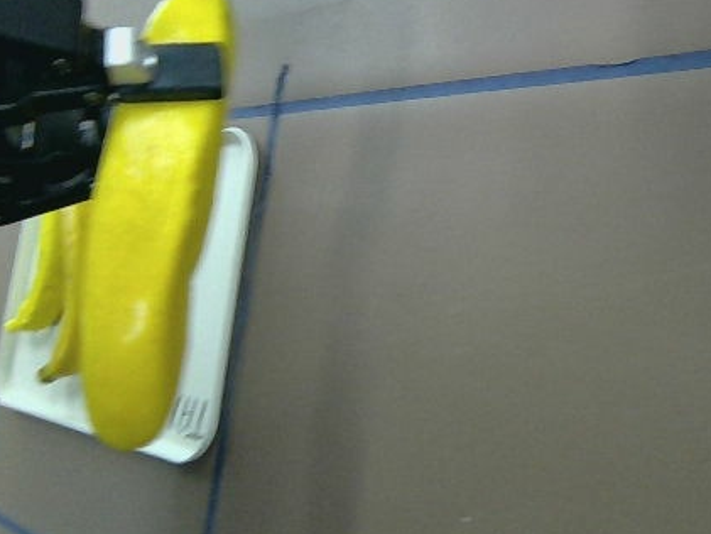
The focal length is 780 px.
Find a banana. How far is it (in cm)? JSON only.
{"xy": [39, 310], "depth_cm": 76.4}
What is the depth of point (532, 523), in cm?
42.7
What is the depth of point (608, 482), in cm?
40.5
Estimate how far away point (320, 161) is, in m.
0.592
